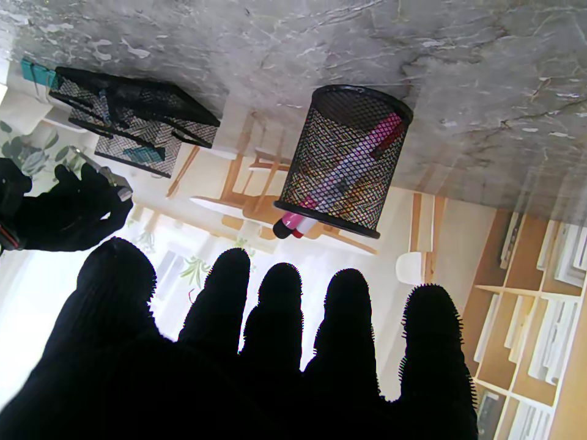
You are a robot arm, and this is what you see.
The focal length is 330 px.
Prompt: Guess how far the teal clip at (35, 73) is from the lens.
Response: ~44.9 centimetres

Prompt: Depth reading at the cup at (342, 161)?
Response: ~25.8 centimetres

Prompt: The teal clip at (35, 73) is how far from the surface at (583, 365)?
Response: ~79.0 centimetres

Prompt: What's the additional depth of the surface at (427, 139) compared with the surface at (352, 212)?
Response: ~5.2 centimetres

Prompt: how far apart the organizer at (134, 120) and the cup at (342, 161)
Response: ~29.7 centimetres

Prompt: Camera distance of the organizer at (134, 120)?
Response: ~41.2 centimetres

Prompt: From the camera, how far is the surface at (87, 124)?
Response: ~42.1 centimetres

